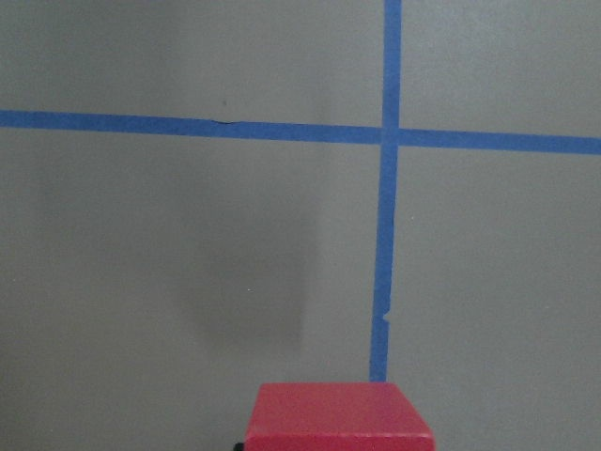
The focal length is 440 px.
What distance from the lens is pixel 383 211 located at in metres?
0.248

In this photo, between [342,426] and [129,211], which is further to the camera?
[129,211]

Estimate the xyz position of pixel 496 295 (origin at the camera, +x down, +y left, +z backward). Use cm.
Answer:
(3.8, -11.0, -24.6)

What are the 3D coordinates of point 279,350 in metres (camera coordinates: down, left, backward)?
(0.070, 0.012, -0.248)

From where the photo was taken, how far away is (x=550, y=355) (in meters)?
0.244

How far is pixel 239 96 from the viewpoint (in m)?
0.251

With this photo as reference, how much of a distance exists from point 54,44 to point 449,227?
25.2 centimetres

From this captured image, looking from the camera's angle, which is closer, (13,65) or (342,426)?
(342,426)

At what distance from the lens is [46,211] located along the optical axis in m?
0.253

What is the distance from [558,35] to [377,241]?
156 mm

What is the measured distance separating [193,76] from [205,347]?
0.511 feet

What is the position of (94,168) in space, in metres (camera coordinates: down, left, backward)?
(-0.034, 0.119, -0.252)

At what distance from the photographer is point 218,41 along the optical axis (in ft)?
0.826

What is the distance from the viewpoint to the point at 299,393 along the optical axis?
155mm

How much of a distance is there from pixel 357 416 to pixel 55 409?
20.0 cm

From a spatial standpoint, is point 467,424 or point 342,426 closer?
point 342,426

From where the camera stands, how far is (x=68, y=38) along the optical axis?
0.833 ft

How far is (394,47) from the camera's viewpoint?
0.249 metres

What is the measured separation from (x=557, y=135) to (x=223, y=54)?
0.196 metres

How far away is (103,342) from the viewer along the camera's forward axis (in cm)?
25.0

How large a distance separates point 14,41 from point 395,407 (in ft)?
0.932
